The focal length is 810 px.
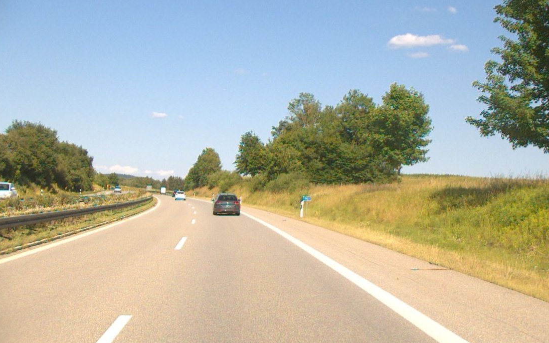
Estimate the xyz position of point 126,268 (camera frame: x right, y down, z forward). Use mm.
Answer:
(-3081, 1921, 16681)

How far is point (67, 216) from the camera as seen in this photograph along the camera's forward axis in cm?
3106

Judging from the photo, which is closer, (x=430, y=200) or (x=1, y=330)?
(x=1, y=330)

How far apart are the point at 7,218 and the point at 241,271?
1030 centimetres

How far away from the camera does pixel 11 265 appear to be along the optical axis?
56.8 feet

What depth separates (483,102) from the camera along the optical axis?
34.0 meters

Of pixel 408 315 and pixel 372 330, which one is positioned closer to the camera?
pixel 372 330

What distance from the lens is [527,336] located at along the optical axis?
8958 mm

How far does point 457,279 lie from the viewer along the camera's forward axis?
15090 mm

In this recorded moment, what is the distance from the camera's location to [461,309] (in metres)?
11.1

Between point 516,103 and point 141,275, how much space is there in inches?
794

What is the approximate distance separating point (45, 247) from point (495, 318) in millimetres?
16154

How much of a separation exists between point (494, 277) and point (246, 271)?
15.7ft

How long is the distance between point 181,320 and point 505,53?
2421 centimetres

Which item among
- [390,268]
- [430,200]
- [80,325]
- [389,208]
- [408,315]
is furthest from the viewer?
[389,208]

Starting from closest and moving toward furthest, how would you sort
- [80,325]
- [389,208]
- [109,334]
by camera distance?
[109,334] < [80,325] < [389,208]

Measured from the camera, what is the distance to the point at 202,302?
11.7 meters

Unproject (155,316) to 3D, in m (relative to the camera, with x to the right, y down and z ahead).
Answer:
(-1.51, 1.75, 10.19)

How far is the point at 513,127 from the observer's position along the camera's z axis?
104ft

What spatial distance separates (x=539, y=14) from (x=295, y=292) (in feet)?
73.2

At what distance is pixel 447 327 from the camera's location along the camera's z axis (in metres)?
9.58

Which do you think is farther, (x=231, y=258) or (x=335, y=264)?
(x=231, y=258)

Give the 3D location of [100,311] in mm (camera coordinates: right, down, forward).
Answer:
(-2308, 1761, 10608)
